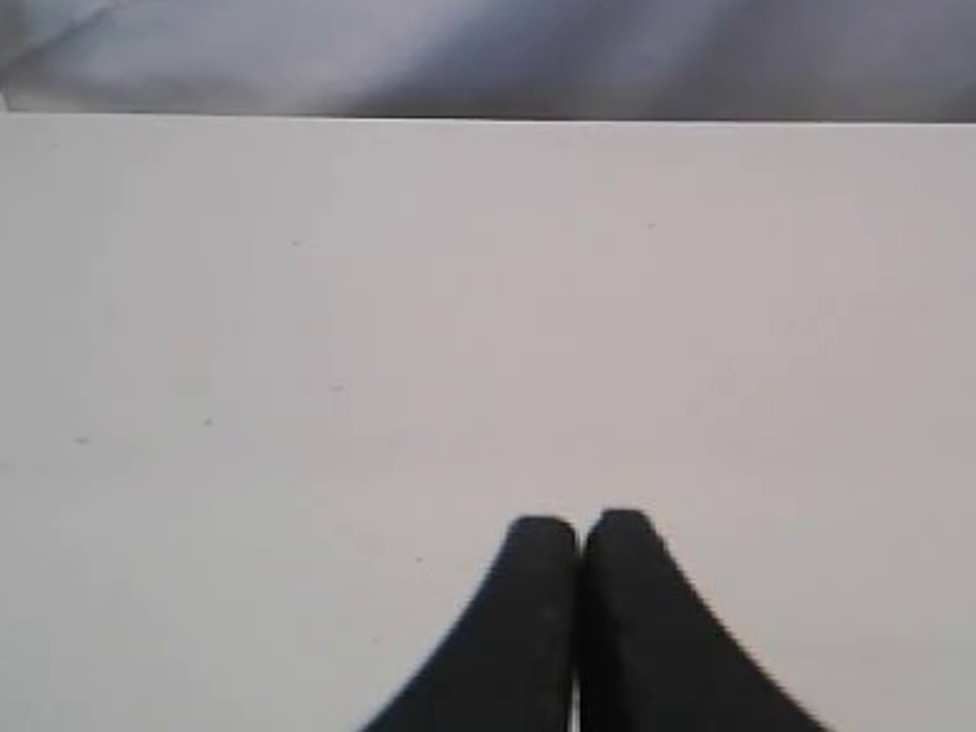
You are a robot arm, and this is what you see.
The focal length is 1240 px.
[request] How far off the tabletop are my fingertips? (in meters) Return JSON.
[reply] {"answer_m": 0.180}
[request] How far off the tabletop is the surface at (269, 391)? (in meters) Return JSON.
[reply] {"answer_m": 0.000}
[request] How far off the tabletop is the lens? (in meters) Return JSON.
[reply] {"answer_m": 0.270}
